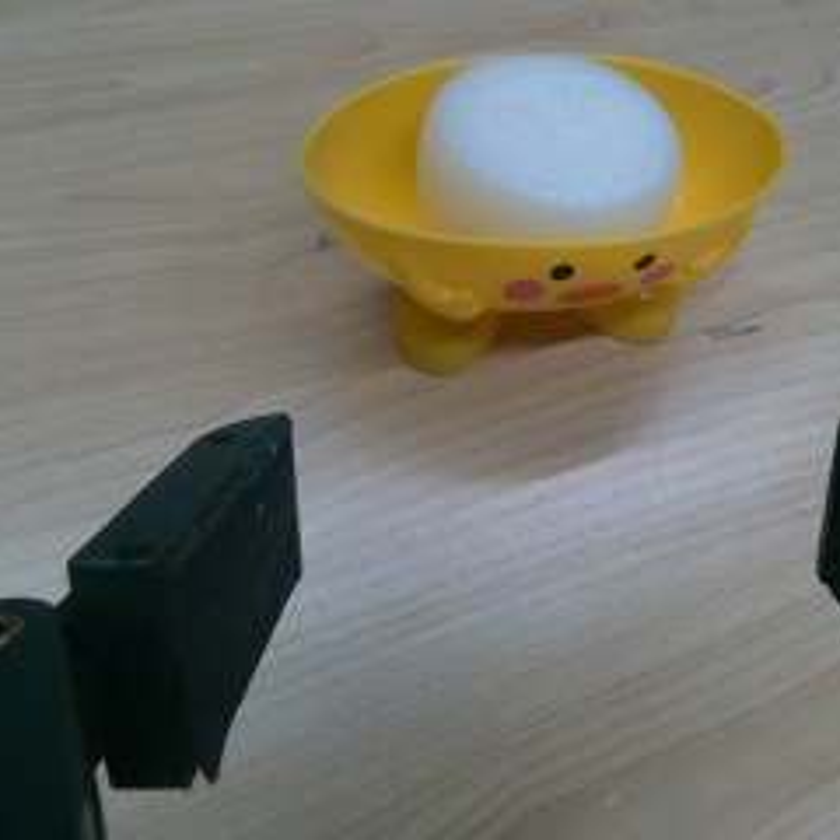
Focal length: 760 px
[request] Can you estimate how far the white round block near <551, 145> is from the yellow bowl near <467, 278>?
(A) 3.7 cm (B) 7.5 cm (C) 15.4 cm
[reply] (A) 3.7 cm
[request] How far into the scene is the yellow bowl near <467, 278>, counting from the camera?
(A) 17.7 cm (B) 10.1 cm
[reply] (A) 17.7 cm
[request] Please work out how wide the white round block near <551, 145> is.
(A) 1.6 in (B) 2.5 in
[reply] (B) 2.5 in
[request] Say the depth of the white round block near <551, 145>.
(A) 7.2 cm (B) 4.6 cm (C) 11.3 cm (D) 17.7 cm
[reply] (D) 17.7 cm
